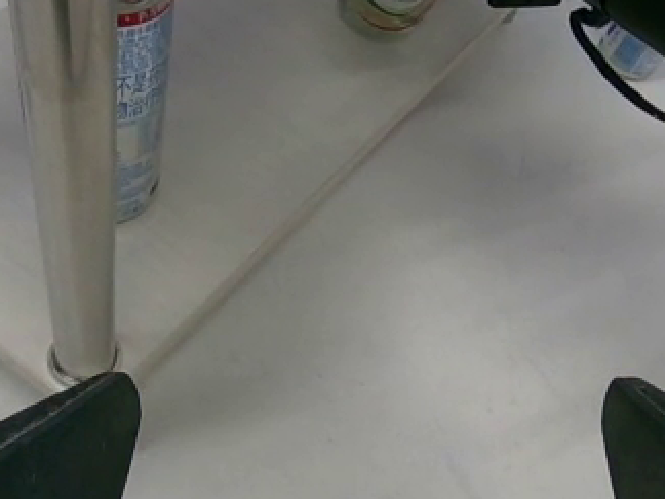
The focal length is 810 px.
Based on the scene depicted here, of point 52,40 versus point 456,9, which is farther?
point 456,9

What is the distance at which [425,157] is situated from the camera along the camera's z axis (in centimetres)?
54.9

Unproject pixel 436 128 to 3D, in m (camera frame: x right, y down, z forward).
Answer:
(0.074, -0.084, 0.566)

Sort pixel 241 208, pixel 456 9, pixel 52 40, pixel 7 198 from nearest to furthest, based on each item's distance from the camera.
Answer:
pixel 52 40, pixel 7 198, pixel 241 208, pixel 456 9

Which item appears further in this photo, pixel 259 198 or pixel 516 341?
pixel 516 341

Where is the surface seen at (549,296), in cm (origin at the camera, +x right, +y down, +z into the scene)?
(14.0, 3.1, 50.9)

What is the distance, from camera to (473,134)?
57.2 cm

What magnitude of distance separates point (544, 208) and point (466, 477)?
0.684 ft

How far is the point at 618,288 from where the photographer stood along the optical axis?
0.527 metres

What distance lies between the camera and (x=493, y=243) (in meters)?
0.522

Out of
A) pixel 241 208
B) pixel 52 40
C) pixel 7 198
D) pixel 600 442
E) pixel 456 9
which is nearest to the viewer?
pixel 52 40

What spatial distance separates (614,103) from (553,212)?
14.0cm

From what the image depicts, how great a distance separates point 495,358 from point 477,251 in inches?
2.99

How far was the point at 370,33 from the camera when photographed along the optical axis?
1.657 ft

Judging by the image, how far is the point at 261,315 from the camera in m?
0.456

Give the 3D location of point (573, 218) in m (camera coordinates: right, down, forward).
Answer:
(0.169, -0.021, 0.551)

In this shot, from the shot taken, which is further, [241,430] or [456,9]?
[456,9]

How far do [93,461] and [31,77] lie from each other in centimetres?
10.3

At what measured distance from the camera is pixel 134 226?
39.6 centimetres

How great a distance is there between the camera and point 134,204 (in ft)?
1.264

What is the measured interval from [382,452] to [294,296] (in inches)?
4.07

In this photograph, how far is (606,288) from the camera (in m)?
0.524
